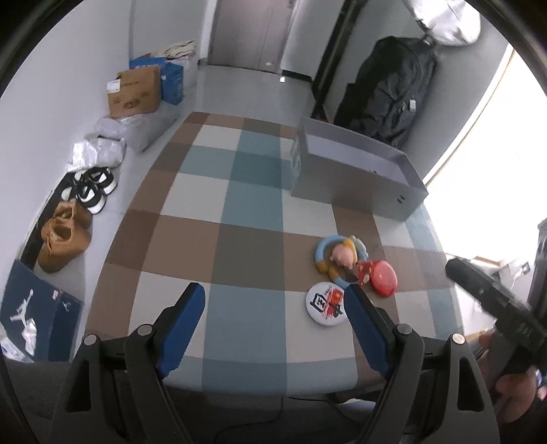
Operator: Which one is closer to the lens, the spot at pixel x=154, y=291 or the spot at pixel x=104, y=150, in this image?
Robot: the spot at pixel x=154, y=291
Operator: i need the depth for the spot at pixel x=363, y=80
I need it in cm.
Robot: 45.0 cm
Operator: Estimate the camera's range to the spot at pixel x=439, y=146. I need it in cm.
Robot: 36.0 cm
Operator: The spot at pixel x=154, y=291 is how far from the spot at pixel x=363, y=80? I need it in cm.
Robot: 68.0 cm
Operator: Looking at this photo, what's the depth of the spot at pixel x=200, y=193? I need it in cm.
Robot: 21.5 cm
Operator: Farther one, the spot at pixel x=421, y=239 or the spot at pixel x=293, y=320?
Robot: the spot at pixel x=421, y=239
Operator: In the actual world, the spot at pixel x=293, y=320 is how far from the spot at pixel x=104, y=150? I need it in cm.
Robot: 100.5 cm
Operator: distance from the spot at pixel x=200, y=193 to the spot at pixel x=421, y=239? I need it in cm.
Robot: 30.9 cm
